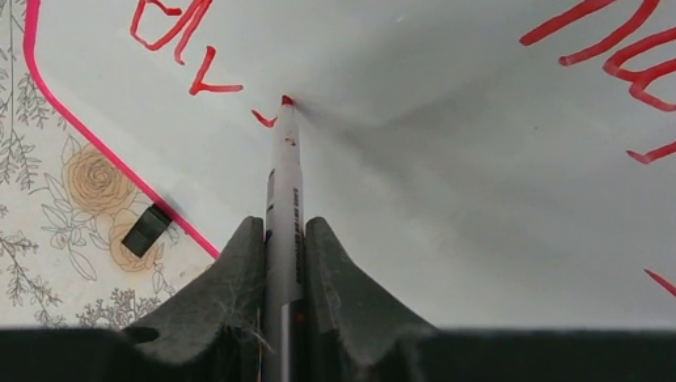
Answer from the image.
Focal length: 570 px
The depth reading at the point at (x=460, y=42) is 14.4 cm.
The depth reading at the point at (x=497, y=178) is 16.6 cm.
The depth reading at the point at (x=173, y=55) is 20.1 cm.
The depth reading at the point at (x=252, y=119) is 20.2 cm.
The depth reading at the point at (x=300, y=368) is 9.9 cm.
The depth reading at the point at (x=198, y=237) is 27.6 cm.
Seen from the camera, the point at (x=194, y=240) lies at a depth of 27.9 cm.
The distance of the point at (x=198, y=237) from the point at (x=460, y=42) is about 17.6 cm.
